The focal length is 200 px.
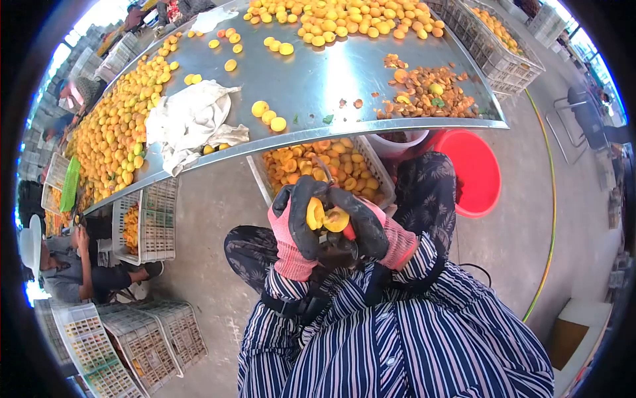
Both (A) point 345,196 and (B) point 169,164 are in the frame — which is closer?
(A) point 345,196

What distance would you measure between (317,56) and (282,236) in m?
0.570

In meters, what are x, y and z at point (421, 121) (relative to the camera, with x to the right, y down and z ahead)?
(0.217, -0.195, 0.405)

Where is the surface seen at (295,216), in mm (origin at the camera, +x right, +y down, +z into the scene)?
(-40, 13, 254)

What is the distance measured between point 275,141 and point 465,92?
0.595 meters

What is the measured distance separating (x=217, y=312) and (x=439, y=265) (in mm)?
1037

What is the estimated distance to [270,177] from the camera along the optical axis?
28.96 inches

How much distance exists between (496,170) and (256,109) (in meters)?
0.816

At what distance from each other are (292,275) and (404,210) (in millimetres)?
299

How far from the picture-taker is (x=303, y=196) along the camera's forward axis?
0.847 ft

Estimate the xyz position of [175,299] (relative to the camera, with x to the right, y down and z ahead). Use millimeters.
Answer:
(-862, 533, 828)

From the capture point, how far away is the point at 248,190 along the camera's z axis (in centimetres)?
89.9

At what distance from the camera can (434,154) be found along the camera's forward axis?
400mm

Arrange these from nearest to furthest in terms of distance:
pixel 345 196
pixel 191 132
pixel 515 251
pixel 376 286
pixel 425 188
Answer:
pixel 345 196 → pixel 376 286 → pixel 425 188 → pixel 191 132 → pixel 515 251

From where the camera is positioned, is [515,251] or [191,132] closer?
[191,132]

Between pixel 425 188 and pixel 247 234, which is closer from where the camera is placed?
pixel 425 188

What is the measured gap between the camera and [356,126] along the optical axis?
431 mm

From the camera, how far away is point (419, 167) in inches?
16.59

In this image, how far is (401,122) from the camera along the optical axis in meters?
0.412

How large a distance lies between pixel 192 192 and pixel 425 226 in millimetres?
1062

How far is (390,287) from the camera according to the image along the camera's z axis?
1.121ft

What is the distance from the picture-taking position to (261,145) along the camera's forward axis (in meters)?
0.433

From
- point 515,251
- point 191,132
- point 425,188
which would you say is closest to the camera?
point 425,188
